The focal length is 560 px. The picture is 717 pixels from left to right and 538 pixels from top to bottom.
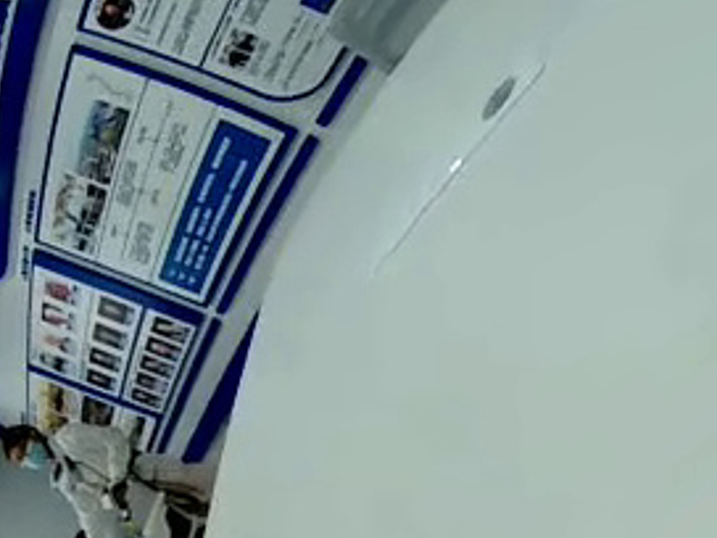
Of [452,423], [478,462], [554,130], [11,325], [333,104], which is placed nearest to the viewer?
[478,462]

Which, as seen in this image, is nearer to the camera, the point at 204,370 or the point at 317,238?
the point at 317,238

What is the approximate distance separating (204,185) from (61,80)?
0.84 m

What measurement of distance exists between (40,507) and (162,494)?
2.36 metres

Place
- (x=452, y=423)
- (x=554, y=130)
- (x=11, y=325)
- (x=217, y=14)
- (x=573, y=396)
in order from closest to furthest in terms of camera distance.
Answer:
(x=573, y=396) → (x=452, y=423) → (x=554, y=130) → (x=217, y=14) → (x=11, y=325)

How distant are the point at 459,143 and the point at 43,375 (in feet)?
11.81

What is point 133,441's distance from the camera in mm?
3602

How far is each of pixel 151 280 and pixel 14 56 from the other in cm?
137.7

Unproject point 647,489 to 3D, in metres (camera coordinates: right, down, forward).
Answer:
(0.085, 0.060, 0.137)

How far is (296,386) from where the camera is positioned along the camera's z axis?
0.57 m

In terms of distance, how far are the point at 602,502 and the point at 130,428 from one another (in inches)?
152.83

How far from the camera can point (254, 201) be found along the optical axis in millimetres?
2496

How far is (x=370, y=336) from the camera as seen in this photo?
431 millimetres

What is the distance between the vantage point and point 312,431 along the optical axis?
0.46 meters

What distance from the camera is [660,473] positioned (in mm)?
136

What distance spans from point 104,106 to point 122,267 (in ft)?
2.95

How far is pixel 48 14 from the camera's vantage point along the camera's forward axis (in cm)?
189.5

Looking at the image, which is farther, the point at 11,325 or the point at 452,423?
the point at 11,325

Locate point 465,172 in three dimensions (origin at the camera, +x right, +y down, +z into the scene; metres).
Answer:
(0.077, -0.074, 0.406)

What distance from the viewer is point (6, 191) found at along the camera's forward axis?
2.42m

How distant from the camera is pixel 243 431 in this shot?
73.6 centimetres

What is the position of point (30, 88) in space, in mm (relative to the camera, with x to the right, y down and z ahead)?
(-1428, -905, 2098)

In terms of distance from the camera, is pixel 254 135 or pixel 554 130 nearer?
pixel 554 130
